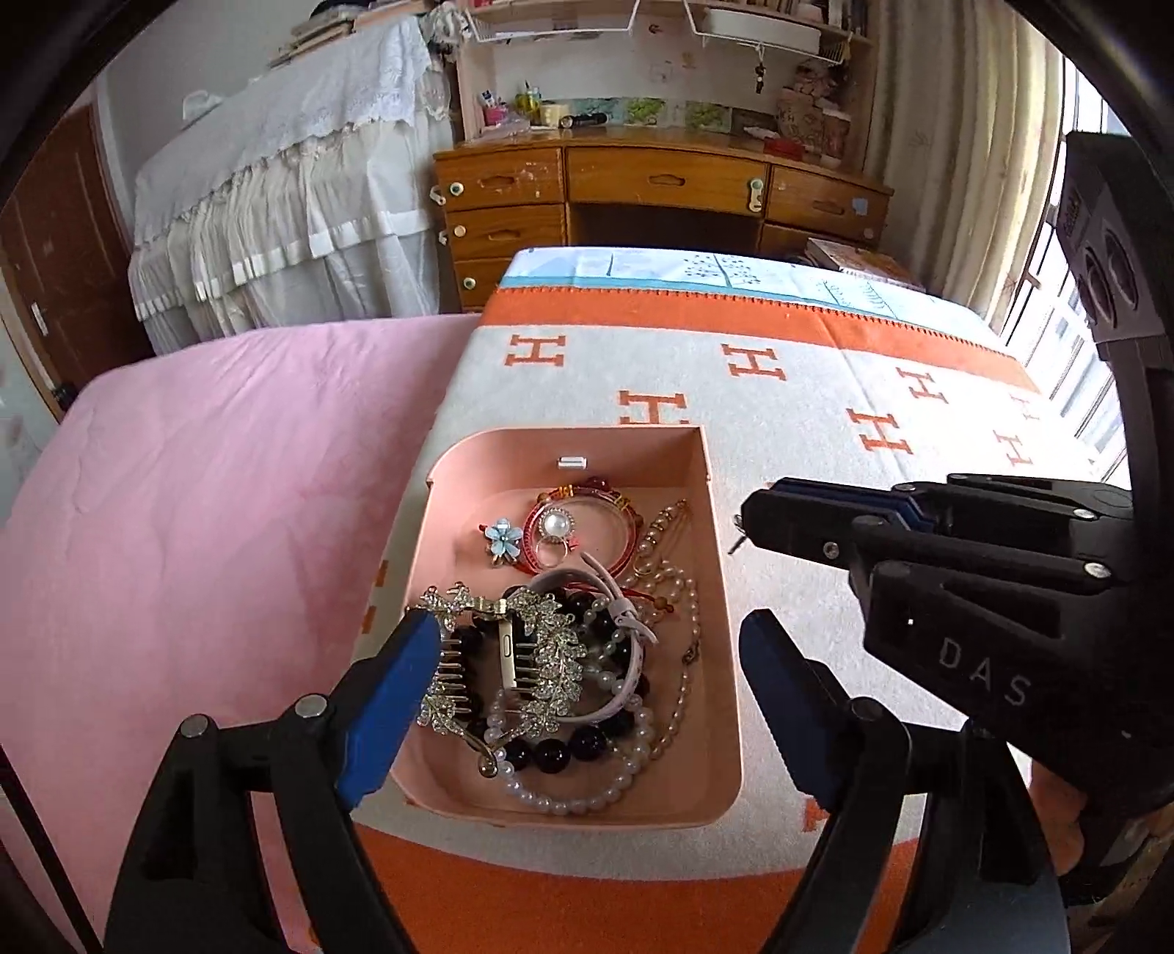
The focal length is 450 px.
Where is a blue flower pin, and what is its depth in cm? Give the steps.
Location: (503, 538)
Endpoints: (498, 518), (510, 562)
Span in pixels = sqrt((510 - 498)**2 + (562 - 518)**2) = 46 px
Real span ~ 2.3 cm
Distance from the camera = focal length * real span / span in pixels = 450 * 2.3 / 46 = 22.5 cm
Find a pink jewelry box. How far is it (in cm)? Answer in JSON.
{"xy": [491, 475], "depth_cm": 24.0}
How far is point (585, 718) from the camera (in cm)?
15.2
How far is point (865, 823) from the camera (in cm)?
4.2
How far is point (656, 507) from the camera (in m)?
0.242
